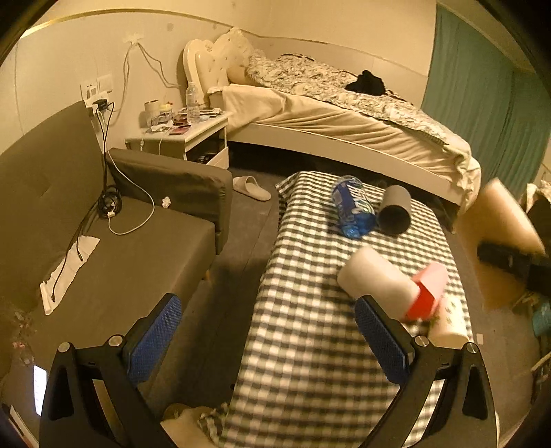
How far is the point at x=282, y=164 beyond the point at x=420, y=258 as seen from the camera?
around 1.21 metres
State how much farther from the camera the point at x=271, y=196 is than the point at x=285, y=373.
around 1.06 metres
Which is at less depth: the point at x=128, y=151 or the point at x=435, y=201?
the point at x=128, y=151
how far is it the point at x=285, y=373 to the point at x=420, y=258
around 0.33 metres
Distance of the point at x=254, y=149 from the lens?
around 1.56 metres
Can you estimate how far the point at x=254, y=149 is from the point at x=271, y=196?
around 0.54 metres
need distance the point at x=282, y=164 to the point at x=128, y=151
around 1.13 metres
